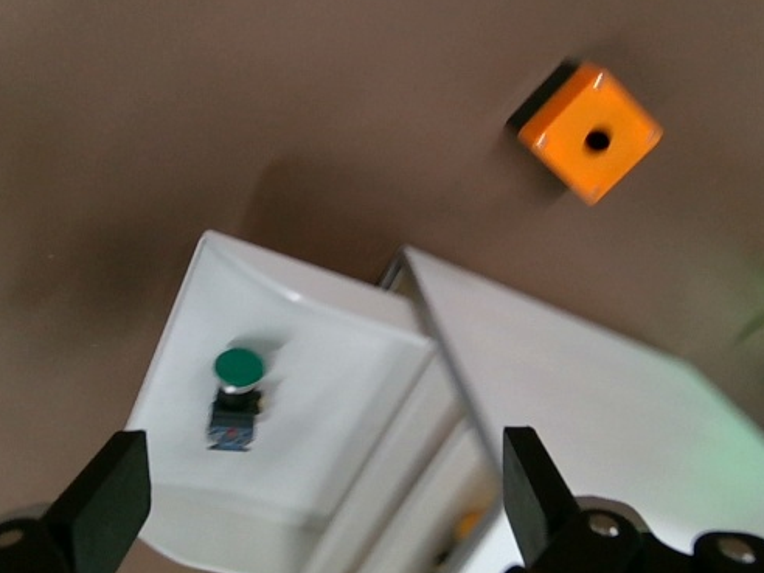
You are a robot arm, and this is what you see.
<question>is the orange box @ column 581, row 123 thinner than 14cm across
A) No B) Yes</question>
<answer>B)</answer>
